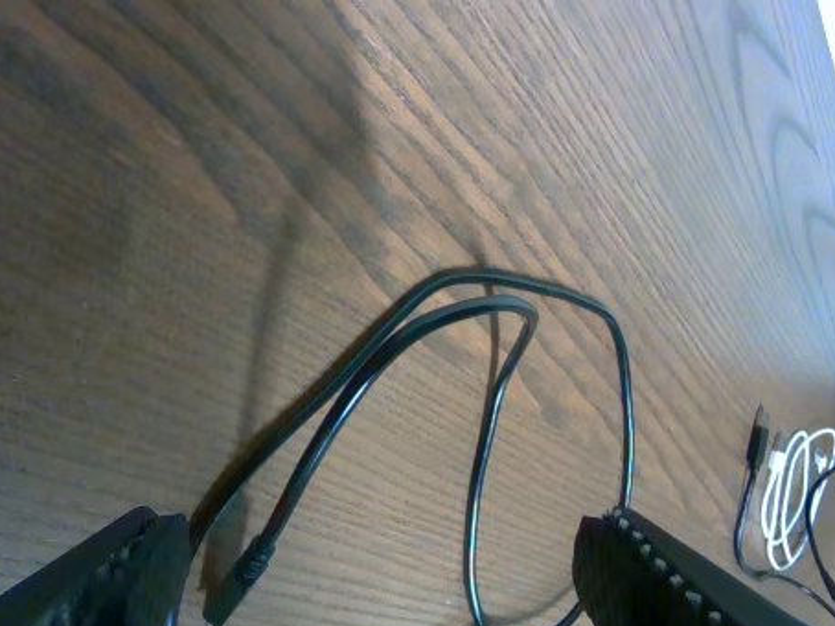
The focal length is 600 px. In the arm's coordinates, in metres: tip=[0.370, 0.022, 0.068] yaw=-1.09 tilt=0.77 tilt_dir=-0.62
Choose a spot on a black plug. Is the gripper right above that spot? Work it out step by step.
Black plug: at (223, 599)
Spot straight below the gripper: (179, 429)
Offset right in the image ≈ 0.011 m
Offset up in the image ≈ -0.052 m
Image right, in the arm's axes = (cos(yaw), sin(yaw)) = (cos(-1.09), sin(-1.09)) = (0.462, -0.887)
Image up, in the arm's axes = (-sin(yaw), cos(yaw)) = (0.887, 0.462)
Move = offset right × image right + offset up × image up = 0.011 × (0.462, -0.887) + (-0.052) × (0.887, 0.462) = (-0.041, -0.034) m
Goal = tip + move = (0.370, 0.022) + (-0.041, -0.034) = (0.329, -0.012) m
Distance to move = √((-0.041)² + (-0.034)²) = 0.053 m
Lined up (within 0.02 m)? 0.053 ≥ 0.02, so no
